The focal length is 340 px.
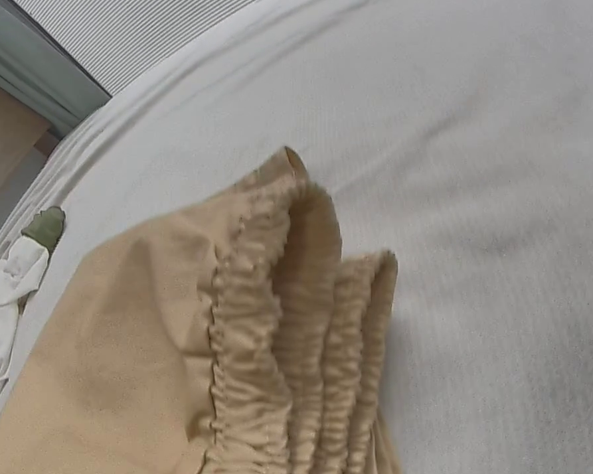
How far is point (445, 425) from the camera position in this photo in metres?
0.090

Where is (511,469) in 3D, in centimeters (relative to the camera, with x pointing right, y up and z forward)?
(6.3, -5.9, 7.3)

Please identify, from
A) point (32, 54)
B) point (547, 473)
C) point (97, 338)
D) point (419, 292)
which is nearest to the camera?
point (547, 473)

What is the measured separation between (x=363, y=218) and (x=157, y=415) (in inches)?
4.92

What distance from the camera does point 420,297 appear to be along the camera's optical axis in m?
0.124

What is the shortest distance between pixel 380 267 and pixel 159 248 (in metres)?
0.095

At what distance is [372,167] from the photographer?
0.185m

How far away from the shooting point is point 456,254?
0.129 m

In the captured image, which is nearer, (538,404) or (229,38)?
(538,404)

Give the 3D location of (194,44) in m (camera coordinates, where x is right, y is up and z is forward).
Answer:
(-0.252, 0.528, 0.887)

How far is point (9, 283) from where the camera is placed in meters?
0.352

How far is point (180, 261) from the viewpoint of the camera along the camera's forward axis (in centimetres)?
13.8

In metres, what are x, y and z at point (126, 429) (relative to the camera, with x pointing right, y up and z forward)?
(-0.070, -0.075, 0.114)

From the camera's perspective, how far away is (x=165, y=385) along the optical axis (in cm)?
12.2

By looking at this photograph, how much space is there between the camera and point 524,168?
139 mm

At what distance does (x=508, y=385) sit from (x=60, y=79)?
4.796 feet

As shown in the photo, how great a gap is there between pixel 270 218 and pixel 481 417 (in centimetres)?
8.6

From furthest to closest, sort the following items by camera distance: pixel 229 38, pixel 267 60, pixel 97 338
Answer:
pixel 229 38 > pixel 267 60 > pixel 97 338

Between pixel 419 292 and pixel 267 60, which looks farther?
pixel 267 60

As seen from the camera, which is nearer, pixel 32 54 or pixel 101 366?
pixel 101 366

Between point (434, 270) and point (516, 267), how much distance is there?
0.099 ft

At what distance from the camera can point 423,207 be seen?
15.1cm

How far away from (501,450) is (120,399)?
14.9cm
